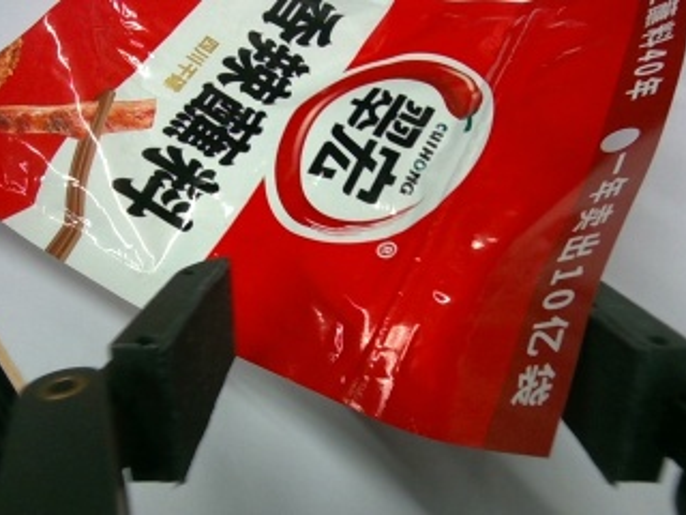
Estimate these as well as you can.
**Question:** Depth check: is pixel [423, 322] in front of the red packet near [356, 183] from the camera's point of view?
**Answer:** Yes.

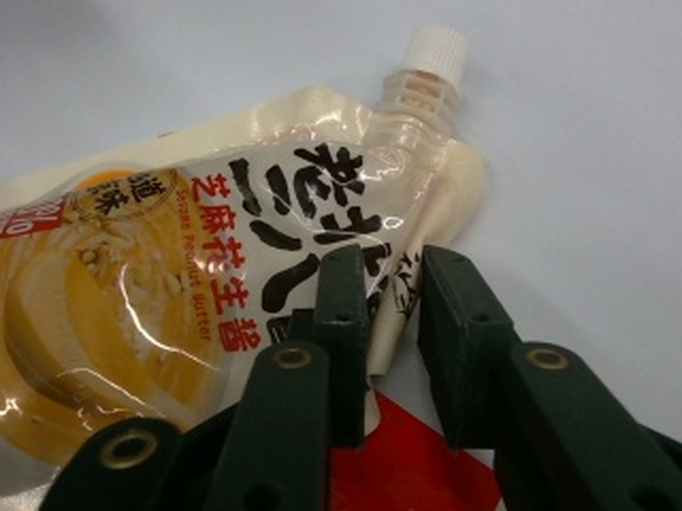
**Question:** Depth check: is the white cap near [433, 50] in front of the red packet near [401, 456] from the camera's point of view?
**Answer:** No.

